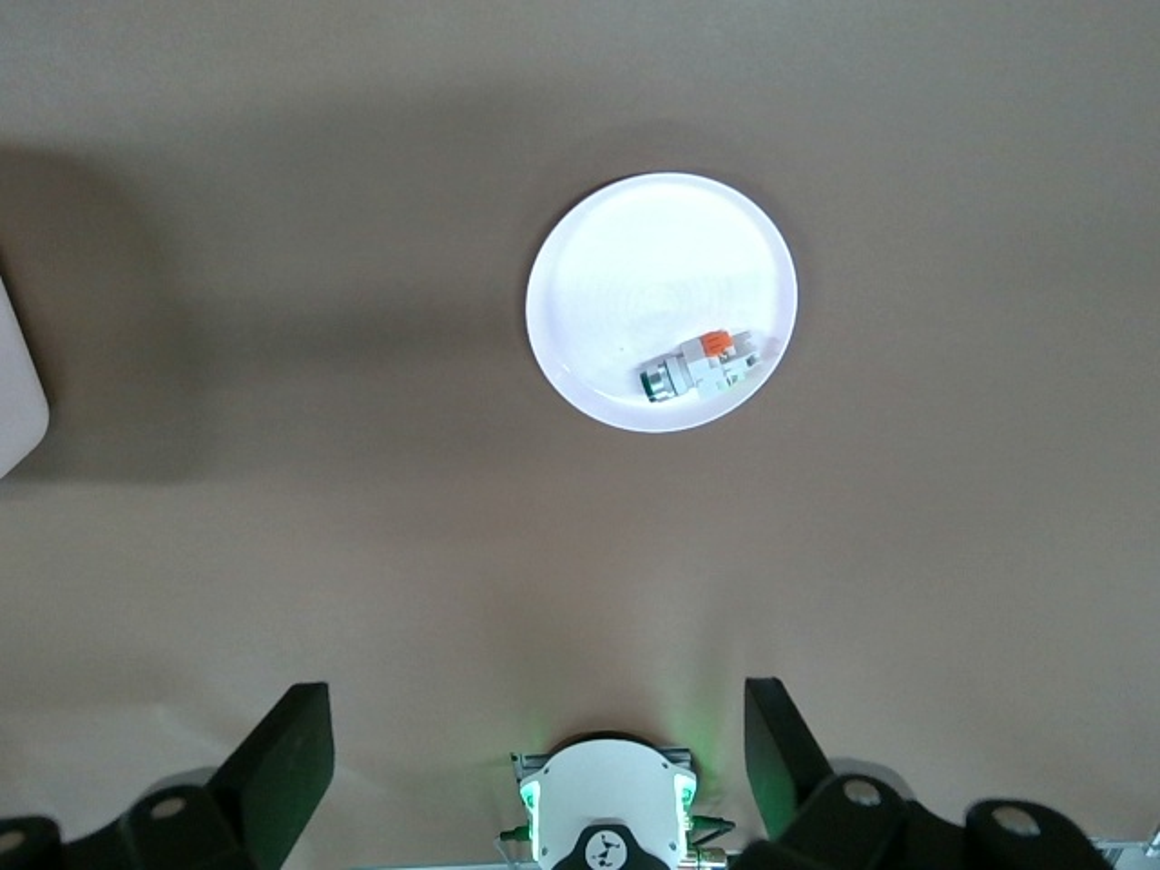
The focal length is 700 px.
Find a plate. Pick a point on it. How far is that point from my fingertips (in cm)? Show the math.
Where the fingertips would meet: pixel (537, 693), depth ≈ 16.4 cm
Plate: pixel (666, 258), depth ≈ 47.5 cm
Forward = object depth - fingertip depth = 47.5 - 16.4 = 31.1 cm
Right of the fingertips ≈ 6.6 cm
Down from the fingertips ≈ -18.1 cm
Total distance = √(forward² + right² + down²) = √(31.1² + 6.6² + (-18.1)²) = 36.6 cm
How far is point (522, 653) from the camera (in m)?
0.665
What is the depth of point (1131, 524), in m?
0.593
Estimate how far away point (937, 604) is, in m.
0.637
